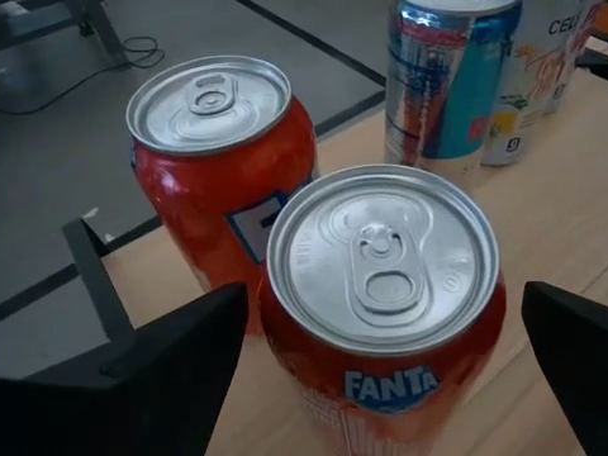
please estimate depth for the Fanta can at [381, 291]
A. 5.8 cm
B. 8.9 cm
B. 8.9 cm
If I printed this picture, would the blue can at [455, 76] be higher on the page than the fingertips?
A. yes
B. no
A. yes
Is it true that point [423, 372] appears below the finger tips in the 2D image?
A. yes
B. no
A. yes
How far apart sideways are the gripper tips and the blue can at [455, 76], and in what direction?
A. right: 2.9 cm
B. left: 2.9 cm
A. right: 2.9 cm
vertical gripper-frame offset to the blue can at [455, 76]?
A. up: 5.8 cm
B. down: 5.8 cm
A. up: 5.8 cm
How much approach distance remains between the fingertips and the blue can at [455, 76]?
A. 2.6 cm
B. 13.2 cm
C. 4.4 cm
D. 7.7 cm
D. 7.7 cm
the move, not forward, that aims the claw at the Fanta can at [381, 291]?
left: 0.4 cm; up: 1.3 cm
